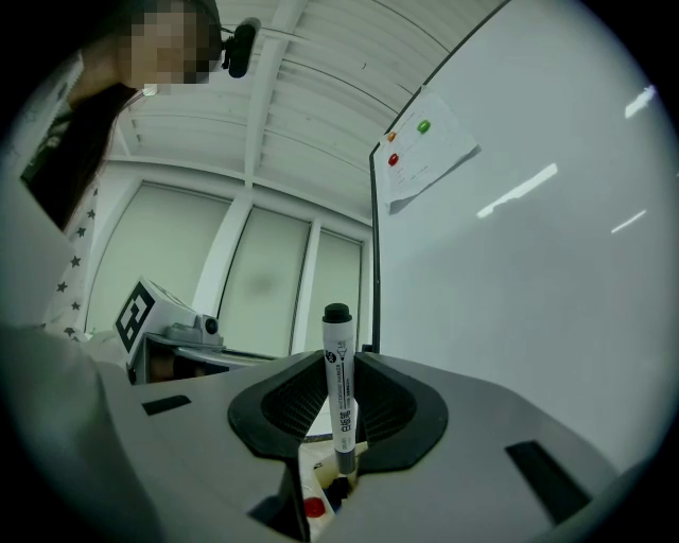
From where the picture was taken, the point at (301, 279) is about 65.5 inches away.
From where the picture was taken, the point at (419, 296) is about 7.6 inches away.
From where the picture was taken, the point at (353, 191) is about 66.9 inches away.
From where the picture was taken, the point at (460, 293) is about 5.6 inches away.
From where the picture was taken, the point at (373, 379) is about 3.0 inches away.
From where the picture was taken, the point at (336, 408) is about 3.6 inches away.
